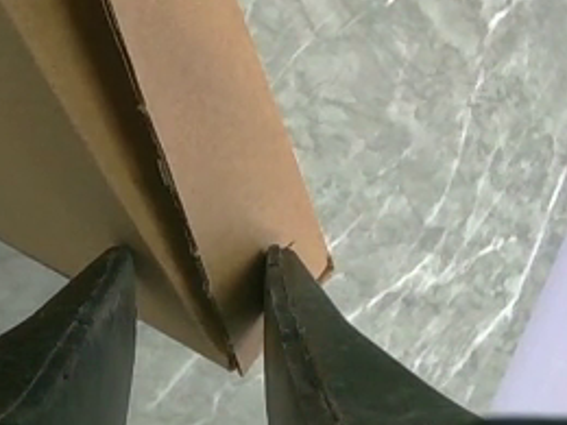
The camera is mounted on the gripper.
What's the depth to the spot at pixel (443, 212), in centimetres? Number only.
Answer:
45
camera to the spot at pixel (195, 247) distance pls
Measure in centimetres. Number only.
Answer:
14
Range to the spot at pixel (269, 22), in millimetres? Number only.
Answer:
325
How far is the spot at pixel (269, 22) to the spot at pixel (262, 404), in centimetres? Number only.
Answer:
16
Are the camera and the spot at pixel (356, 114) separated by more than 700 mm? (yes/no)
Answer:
No
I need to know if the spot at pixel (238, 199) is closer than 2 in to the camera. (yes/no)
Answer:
No
